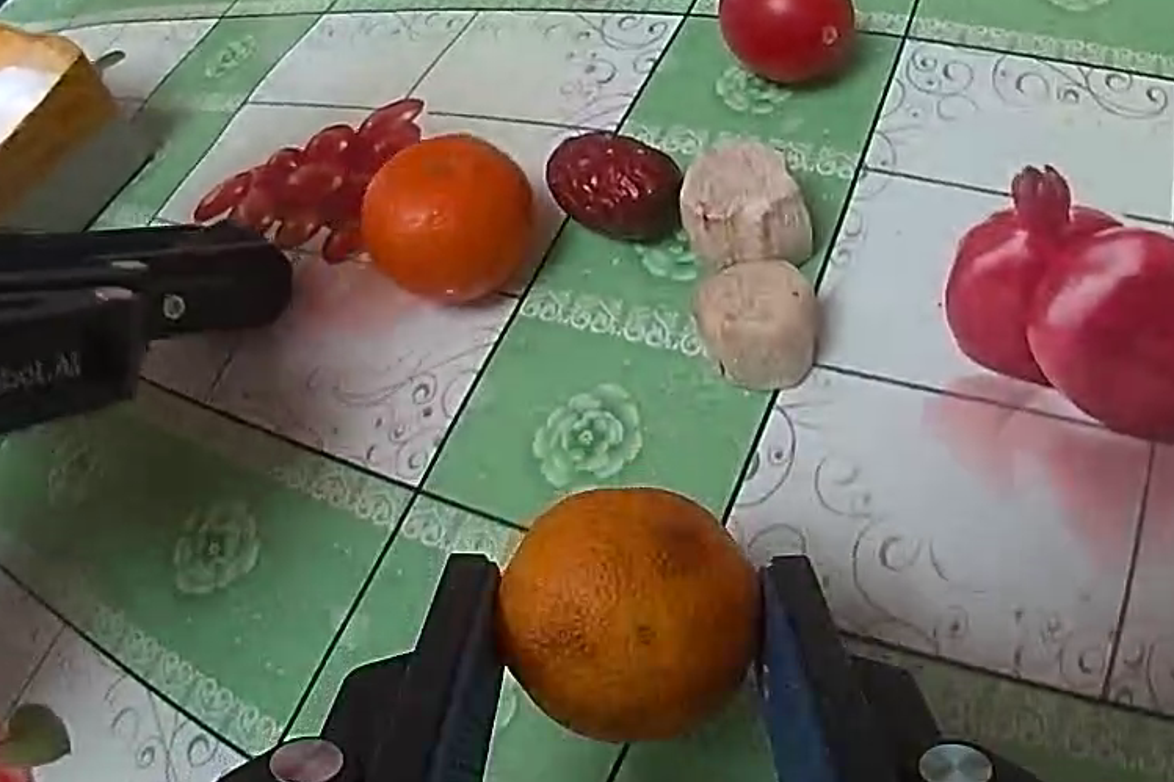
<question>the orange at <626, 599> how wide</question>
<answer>30 millimeters.</answer>
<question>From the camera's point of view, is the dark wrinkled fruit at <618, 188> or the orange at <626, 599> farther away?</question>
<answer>The dark wrinkled fruit.</answer>
